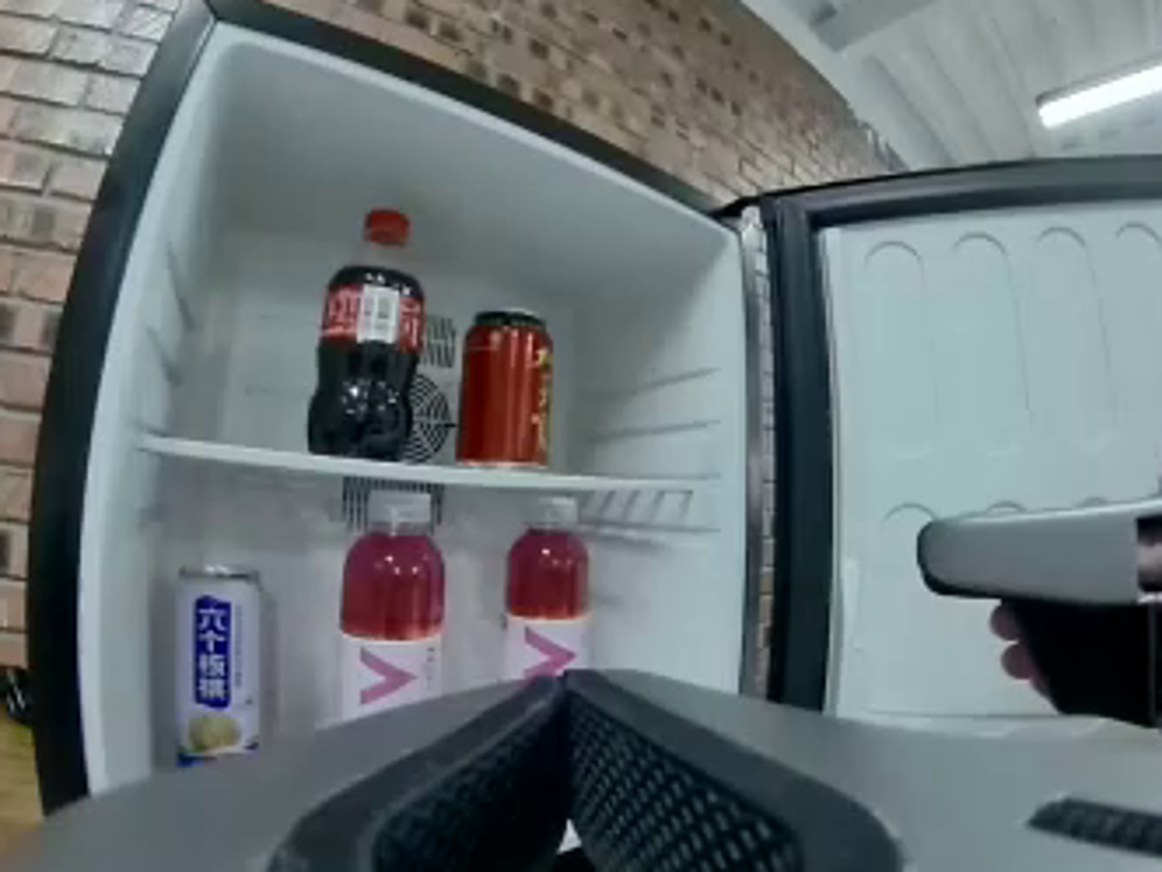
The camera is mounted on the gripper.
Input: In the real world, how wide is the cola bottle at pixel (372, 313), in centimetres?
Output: 5.9 centimetres.
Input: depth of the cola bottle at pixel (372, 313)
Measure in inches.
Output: 11.5 inches.
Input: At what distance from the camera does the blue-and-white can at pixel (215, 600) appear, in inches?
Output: 9.8 inches.
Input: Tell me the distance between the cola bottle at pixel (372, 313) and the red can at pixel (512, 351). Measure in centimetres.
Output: 10.4 centimetres.
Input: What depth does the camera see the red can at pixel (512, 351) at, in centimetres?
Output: 36.0 centimetres.
